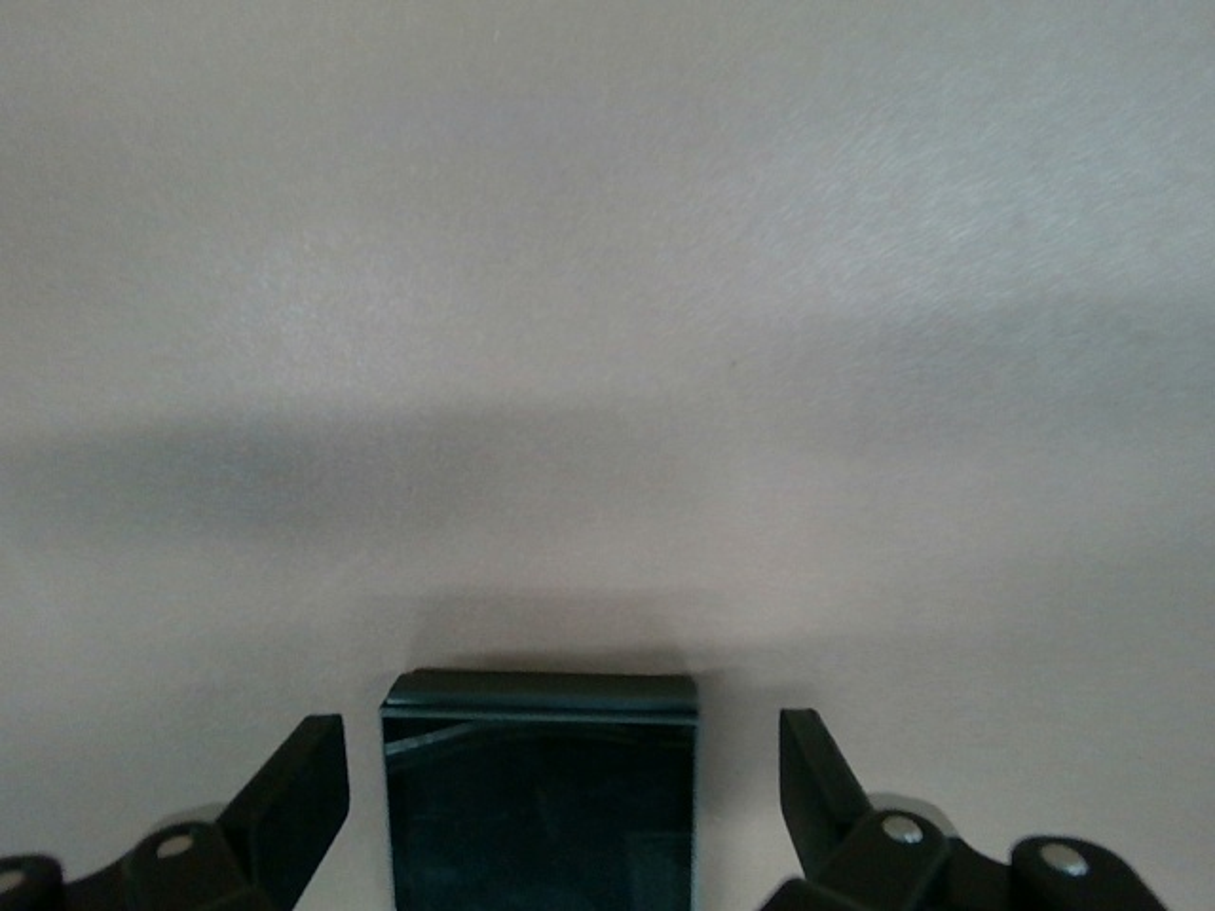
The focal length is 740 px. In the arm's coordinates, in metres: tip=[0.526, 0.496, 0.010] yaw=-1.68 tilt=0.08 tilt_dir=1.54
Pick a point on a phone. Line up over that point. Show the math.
Phone: pixel (542, 786)
Where the gripper would land: (563, 725)
Error right in the picture ~ -0.005 m
Error up in the picture ~ -0.013 m
Picture right, in the arm's axes = (cos(yaw), sin(yaw)) = (cos(-1.68), sin(-1.68)) = (-0.109, -0.994)
Picture up, in the arm's axes = (-sin(yaw), cos(yaw)) = (0.994, -0.109)
Move = error right * picture right + error up * picture up = -0.005 * (-0.109, -0.994) + (-0.013) * (0.994, -0.109) = (-0.012, 0.006) m
New position = tip + move = (0.526, 0.496) + (-0.012, 0.006) = (0.514, 0.502) m
Distance to move = sqrt((-0.012)**2 + 0.006**2) = 0.013 m
Lined up to begin with (within 0.02 m)? 0.013 < 0.02, so yes
